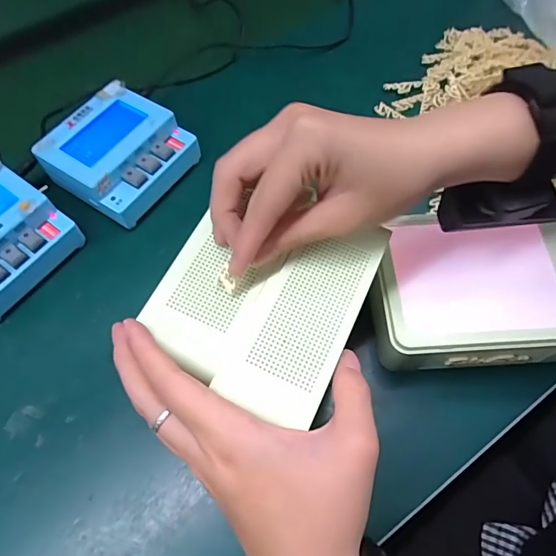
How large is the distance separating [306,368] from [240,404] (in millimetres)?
38

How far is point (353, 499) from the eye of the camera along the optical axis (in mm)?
189

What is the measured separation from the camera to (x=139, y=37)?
57.9 centimetres

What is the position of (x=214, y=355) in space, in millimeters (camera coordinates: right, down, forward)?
(-33, 40, 230)

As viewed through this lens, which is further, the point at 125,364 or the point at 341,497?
the point at 125,364

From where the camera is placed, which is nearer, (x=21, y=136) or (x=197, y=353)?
(x=197, y=353)

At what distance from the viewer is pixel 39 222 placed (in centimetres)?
35.1

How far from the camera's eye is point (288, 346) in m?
0.232

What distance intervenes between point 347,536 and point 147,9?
0.655 m

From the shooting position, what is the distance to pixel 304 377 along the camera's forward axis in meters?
0.224

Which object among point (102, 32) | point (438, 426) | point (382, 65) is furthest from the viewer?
point (382, 65)

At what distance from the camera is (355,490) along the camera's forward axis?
18.9cm

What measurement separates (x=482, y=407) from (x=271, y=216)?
218 millimetres

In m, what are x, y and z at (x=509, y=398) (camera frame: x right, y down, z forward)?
(0.165, 0.086, 0.315)

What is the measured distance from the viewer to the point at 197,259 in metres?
0.245

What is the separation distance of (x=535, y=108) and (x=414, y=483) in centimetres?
23.7

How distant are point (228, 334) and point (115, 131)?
24.4 cm

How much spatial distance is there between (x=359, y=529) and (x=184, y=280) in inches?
5.82

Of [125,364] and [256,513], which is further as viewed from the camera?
[125,364]

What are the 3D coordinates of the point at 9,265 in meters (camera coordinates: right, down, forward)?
(-0.206, -0.010, 0.339)

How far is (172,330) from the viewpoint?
0.773 ft

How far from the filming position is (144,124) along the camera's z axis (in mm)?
383

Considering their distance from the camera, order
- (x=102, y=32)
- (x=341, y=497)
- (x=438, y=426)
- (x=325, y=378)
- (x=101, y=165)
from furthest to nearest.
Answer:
(x=102, y=32) → (x=101, y=165) → (x=438, y=426) → (x=325, y=378) → (x=341, y=497)
